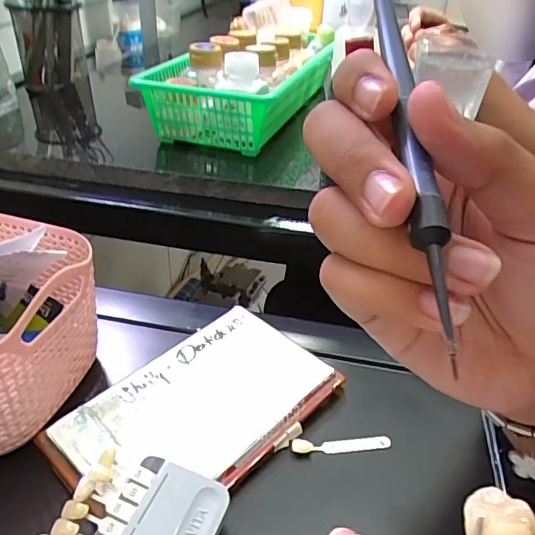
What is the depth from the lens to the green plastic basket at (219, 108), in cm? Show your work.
Edges: (129, 80), (329, 66)
Actual span across the line of sight: about 20.4 cm
Span in the image = sqrt((329 - 129)^2 + (80 - 66)^2) = 200 px
Focal length: about 490 px
Distance from the camera = focal length * actual span / span in the image = 490 * 20.4 / 200 = 50.0 cm
